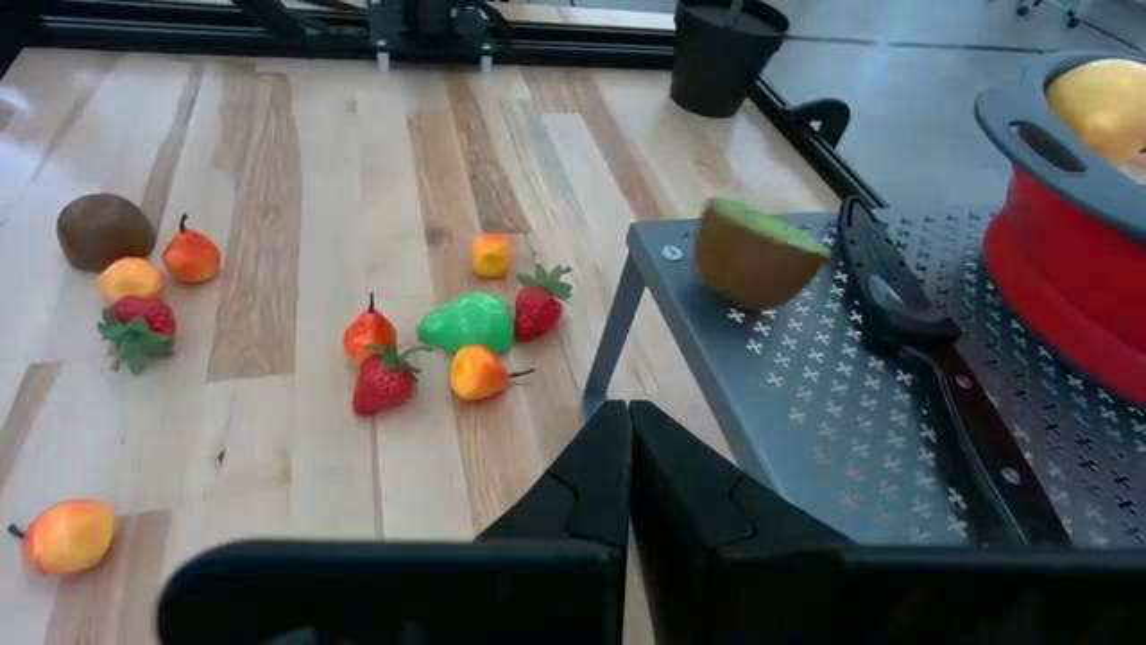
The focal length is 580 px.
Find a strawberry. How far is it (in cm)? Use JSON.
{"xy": [136, 325], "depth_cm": 31.1}
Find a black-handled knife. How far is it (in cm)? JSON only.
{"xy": [908, 332], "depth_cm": 22.2}
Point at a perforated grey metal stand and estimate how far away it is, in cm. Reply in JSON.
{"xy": [821, 418], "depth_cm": 20.5}
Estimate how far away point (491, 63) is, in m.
0.644
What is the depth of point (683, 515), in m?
0.067
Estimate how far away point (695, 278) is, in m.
0.244
